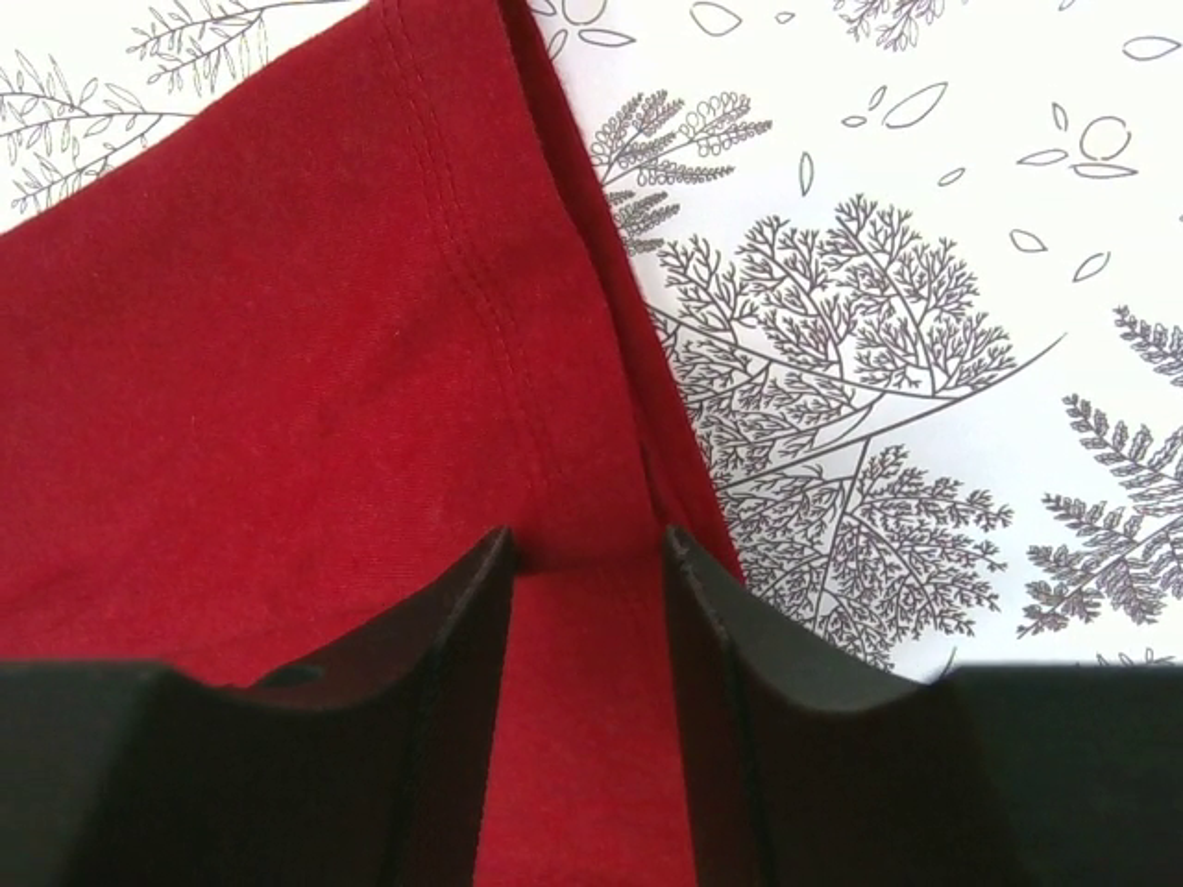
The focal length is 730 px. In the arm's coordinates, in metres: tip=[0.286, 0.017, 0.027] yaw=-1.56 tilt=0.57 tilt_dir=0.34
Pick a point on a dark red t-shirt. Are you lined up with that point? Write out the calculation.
Dark red t-shirt: pixel (278, 370)
Where the gripper would land: (596, 523)
Offset right in the image ≈ -0.075 m
Offset up in the image ≈ 0.031 m
Image right, in the arm's axes = (cos(yaw), sin(yaw)) = (cos(-1.56), sin(-1.56)) = (0.011, -1.000)
Image up, in the arm's axes = (-sin(yaw), cos(yaw)) = (1.000, 0.011)
Move = offset right × image right + offset up × image up = -0.075 × (0.011, -1.000) + 0.031 × (1.000, 0.011) = (0.030, 0.075) m
Goal = tip + move = (0.286, 0.017) + (0.030, 0.075) = (0.316, 0.092) m
Distance to move = √(0.030² + 0.075²) = 0.081 m
Lined up (within 0.02 m)? 0.081 ≥ 0.02, so no
